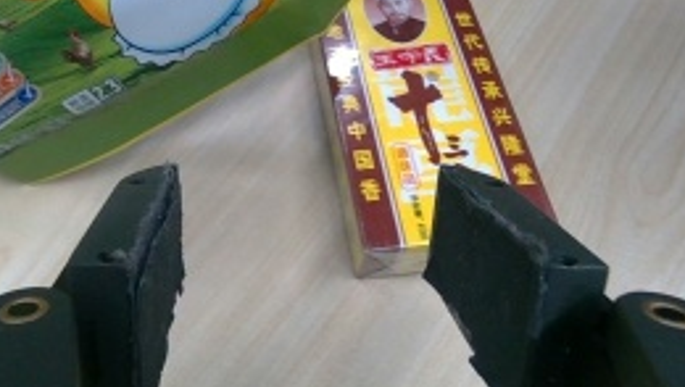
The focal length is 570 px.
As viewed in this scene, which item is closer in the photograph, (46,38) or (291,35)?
(46,38)

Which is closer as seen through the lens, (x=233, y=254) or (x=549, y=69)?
(x=233, y=254)

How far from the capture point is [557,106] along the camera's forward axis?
0.230 metres

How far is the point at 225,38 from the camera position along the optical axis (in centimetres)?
16.8

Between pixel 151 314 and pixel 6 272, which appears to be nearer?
pixel 151 314

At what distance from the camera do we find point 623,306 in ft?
0.240

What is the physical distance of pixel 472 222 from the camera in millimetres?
92

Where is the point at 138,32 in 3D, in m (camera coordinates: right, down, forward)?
(-0.058, -0.046, 0.156)

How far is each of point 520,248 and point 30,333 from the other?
0.203 feet

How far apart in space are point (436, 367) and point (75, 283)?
0.442 feet

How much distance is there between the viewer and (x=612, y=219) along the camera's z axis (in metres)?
0.209

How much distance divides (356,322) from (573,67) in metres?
0.137

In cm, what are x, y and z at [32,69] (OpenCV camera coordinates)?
(-8.9, -3.6, 15.3)

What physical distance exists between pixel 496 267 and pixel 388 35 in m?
0.139

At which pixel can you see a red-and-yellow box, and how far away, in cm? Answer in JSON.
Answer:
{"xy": [417, 106], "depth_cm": 19.3}

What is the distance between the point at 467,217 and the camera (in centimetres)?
9.4

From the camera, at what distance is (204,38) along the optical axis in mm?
165

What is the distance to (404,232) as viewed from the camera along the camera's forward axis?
172 mm
